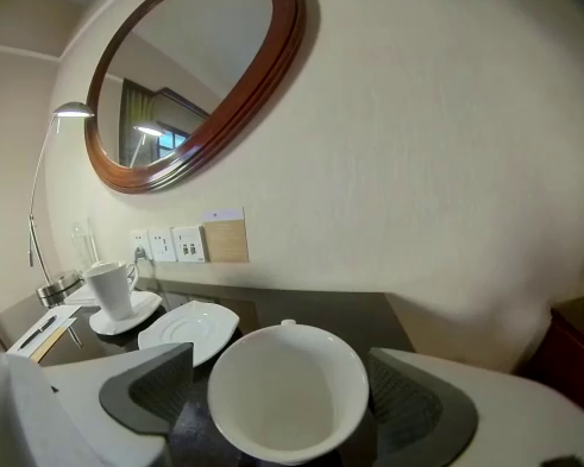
The depth of point <158, 254> exceeds that of point <289, 189> by 2.9 inches.
From where the picture was taken, point <284, 229> is about 13.9 inches away.
Between point <306, 226> and point <151, 276>, the one closer to the camera is point <306, 226>.
